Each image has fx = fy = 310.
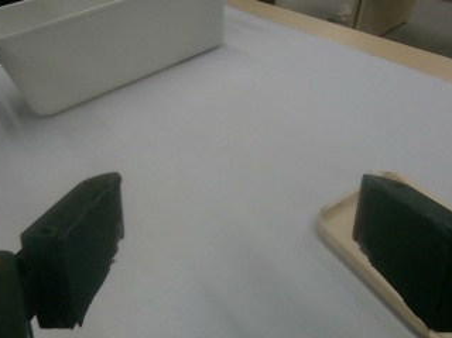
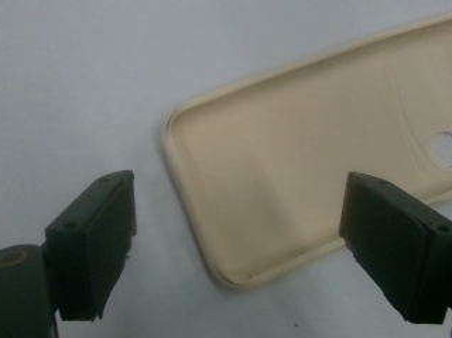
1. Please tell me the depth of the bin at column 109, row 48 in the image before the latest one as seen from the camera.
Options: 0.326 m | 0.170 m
0.326 m
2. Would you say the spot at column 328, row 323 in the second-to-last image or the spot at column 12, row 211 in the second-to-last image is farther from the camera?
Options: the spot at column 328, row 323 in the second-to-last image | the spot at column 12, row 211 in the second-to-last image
the spot at column 12, row 211 in the second-to-last image
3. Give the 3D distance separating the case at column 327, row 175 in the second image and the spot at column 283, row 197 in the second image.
0.024 m
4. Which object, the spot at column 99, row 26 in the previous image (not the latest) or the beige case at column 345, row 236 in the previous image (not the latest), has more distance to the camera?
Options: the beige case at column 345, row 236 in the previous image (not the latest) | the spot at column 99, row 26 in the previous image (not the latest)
the spot at column 99, row 26 in the previous image (not the latest)
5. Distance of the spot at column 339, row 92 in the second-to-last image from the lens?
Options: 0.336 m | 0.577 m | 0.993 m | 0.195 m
0.336 m
